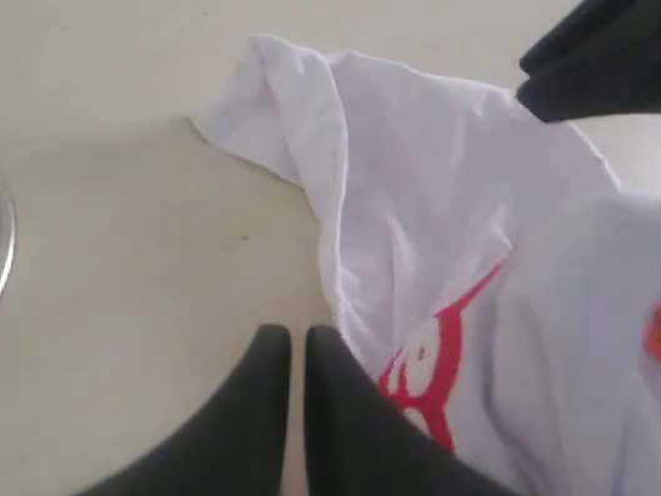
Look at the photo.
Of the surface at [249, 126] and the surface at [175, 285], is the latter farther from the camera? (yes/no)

No

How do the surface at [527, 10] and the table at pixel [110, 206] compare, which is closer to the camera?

Between the surface at [527, 10] and the table at pixel [110, 206], the lens is nearest to the table at pixel [110, 206].

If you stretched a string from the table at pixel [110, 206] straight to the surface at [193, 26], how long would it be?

In the real scene, the table at pixel [110, 206] and the surface at [193, 26] are separated by 18.7 centimeters, point to point.

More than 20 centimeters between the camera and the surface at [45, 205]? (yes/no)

Yes

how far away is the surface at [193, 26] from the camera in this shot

The estimated depth of the surface at [193, 26] from the camera is 46.7 centimeters.

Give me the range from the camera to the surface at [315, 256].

The surface at [315, 256] has a depth from the camera of 36.5 centimeters.

